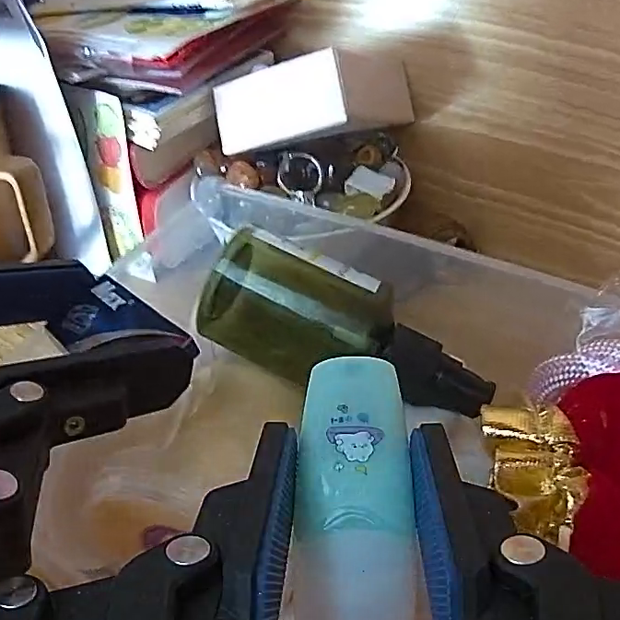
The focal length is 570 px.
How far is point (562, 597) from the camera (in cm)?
6.6
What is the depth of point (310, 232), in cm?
22.6
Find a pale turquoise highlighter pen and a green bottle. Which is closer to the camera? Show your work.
Pale turquoise highlighter pen: at (354, 483), depth ~ 10.8 cm
Green bottle: at (287, 309), depth ~ 17.0 cm
Comparison: 10.8 < 17.0
Closer: pale turquoise highlighter pen
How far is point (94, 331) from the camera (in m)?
0.152
